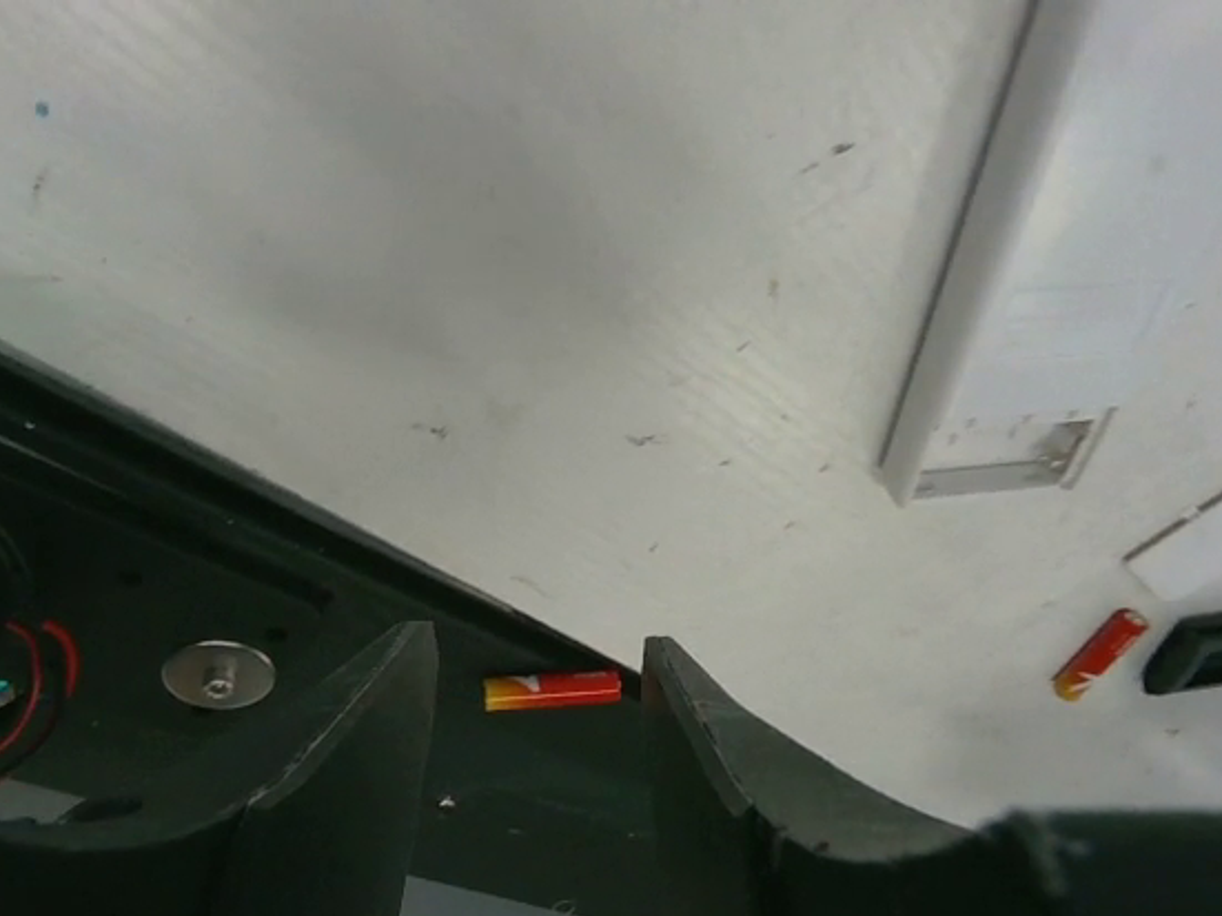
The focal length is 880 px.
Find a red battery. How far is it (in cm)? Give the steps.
Location: (1127, 626)
Edge pixels: (1058, 694), (1138, 614)
Size in pixels = √((1138 − 1058)² + (694 − 614)²) = 113 px
Real size ≈ 4.2 cm
Distance = focal length × real size / size in pixels = 880 × 4.2 / 113 = 32.7 cm
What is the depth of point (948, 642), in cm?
30.6
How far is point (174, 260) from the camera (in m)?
0.17
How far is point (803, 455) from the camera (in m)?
0.23
